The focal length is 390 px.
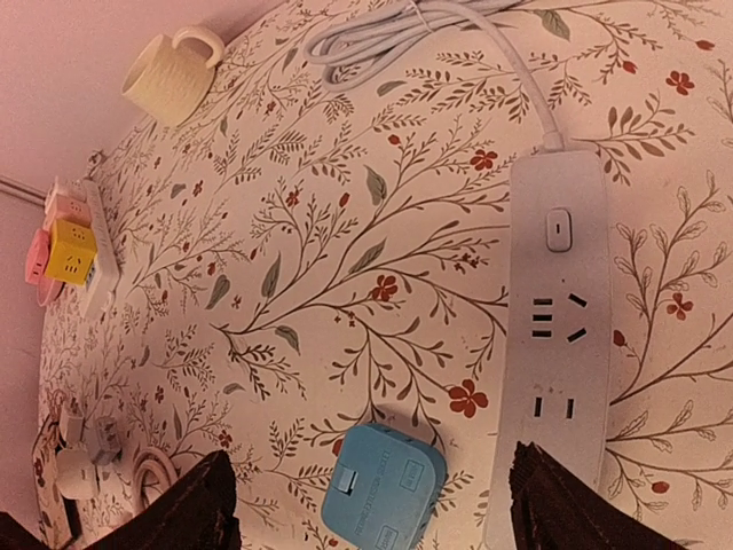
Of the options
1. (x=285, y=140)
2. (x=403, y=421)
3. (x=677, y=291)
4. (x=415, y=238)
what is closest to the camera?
(x=677, y=291)

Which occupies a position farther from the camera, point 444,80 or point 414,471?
point 444,80

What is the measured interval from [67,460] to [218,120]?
453 millimetres

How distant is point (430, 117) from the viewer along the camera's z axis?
230mm

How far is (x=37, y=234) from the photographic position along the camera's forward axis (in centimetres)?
37.8

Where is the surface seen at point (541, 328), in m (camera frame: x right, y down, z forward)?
(0.068, 0.022, 0.142)

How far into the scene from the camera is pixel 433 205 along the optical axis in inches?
8.41

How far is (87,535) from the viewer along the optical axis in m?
0.359

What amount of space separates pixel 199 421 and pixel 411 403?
18.2 cm

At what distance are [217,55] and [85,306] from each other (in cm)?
34.7

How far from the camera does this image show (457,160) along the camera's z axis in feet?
0.697

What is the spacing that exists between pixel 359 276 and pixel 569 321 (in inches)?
4.89

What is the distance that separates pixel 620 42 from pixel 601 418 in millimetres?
208

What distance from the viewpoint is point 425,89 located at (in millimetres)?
238

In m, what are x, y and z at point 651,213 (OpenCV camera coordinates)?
(0.133, -0.028, 0.150)

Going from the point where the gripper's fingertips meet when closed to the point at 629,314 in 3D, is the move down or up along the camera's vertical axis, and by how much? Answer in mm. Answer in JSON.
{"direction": "up", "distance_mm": 34}

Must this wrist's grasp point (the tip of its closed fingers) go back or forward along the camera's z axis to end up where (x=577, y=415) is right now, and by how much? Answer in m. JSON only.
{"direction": "forward", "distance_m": 0.032}

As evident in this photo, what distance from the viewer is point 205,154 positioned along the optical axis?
1.207 ft

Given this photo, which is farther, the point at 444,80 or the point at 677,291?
the point at 444,80

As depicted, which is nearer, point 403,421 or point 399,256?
point 403,421

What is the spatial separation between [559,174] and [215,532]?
0.180 meters

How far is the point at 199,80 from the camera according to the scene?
39.6 cm

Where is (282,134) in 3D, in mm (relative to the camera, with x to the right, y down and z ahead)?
(-71, -114, 303)

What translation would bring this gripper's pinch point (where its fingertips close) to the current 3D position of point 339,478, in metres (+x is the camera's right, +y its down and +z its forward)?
(-0.016, 0.054, 0.090)

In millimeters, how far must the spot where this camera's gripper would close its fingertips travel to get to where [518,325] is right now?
86

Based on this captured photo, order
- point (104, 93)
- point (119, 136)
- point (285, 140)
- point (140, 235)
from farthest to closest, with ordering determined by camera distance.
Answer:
1. point (119, 136)
2. point (104, 93)
3. point (140, 235)
4. point (285, 140)

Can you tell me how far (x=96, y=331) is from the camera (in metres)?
0.427
